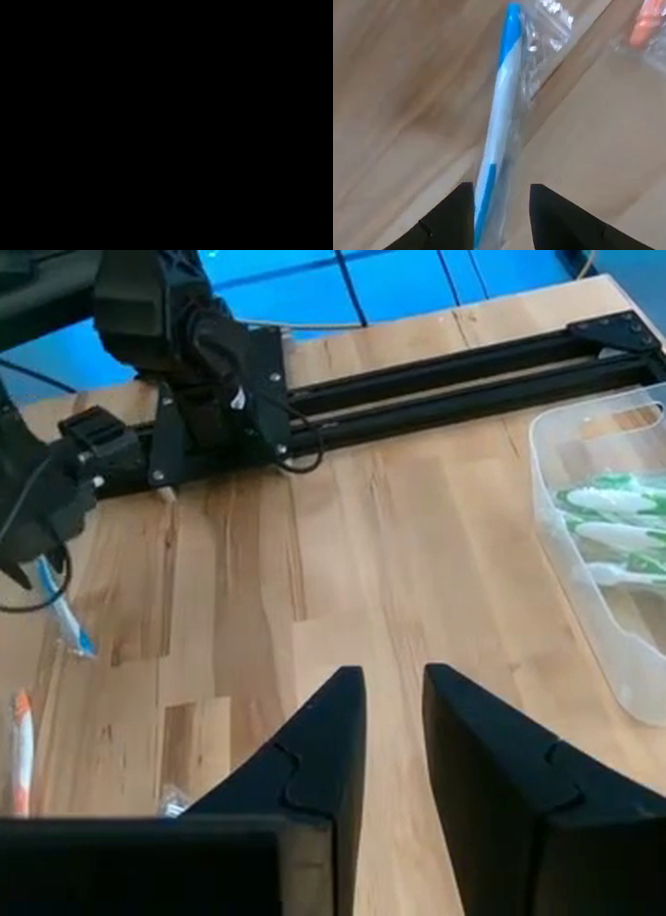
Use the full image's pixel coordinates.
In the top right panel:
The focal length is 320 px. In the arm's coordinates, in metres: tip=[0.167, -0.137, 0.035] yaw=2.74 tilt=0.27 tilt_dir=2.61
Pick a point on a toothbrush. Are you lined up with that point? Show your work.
Toothbrush: at (495, 152)
Spot straight below the gripper: (470, 154)
Gap right in the image ≈ 0.009 m
Gap up in the image ≈ 0.005 m
Image right, in the arm's axes = (cos(yaw), sin(yaw)) = (cos(2.74), sin(2.74)) = (-0.920, 0.391)
Image up, in the arm's axes = (-sin(yaw), cos(yaw)) = (-0.391, -0.920)
Move = gap right × image right + gap up × image up = 0.009 × (-0.920, 0.391) + 0.005 × (-0.391, -0.920) = (-0.010, -0.001) m
Target = tip + move = (0.167, -0.137) + (-0.010, -0.001) = (0.157, -0.138) m
Length of the move = √((-0.010)² + (-0.001)²) = 0.010 m
Lined up (within 0.02 m)? 0.010 < 0.02, so yes
